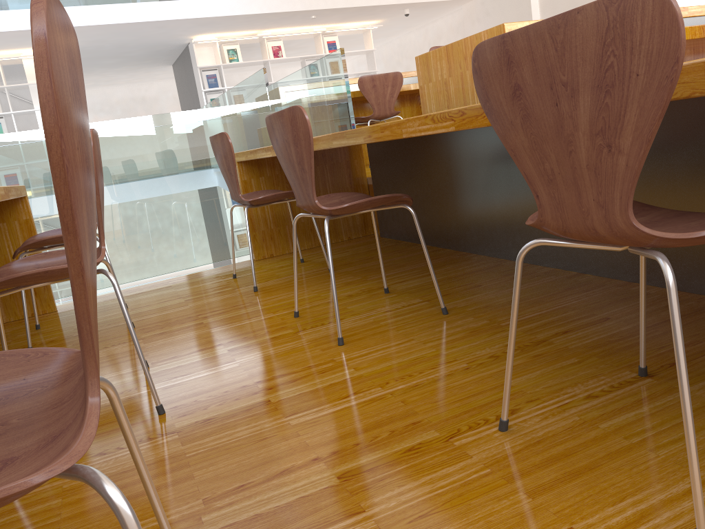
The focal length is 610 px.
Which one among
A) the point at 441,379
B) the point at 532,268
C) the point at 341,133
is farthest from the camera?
the point at 532,268

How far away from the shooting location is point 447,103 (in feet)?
10.1

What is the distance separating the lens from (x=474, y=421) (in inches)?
47.3

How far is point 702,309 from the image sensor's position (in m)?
1.61

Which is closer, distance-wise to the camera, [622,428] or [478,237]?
[622,428]

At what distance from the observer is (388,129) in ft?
5.43

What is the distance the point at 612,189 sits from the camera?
2.71ft

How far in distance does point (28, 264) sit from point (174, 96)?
38.8ft

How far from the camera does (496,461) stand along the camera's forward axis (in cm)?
105

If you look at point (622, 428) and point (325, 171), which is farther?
point (325, 171)

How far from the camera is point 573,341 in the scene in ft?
5.01

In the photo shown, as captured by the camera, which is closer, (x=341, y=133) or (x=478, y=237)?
(x=341, y=133)

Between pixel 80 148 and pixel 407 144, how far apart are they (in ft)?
8.94

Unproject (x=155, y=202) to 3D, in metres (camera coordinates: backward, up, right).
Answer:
(-3.21, 0.32, -1.03)

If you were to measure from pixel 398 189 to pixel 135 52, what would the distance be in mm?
7274

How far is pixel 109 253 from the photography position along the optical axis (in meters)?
3.12

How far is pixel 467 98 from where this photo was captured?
291 centimetres

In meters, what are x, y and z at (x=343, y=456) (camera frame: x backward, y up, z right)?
(-1.15, -0.36, -0.02)

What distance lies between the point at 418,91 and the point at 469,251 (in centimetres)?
297

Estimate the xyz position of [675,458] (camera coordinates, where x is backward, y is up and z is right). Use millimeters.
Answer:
(-978, -310, 518)

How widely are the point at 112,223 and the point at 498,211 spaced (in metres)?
1.93

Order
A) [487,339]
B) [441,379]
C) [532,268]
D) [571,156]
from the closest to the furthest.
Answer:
[571,156], [441,379], [487,339], [532,268]

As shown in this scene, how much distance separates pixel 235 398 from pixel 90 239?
1.11 meters
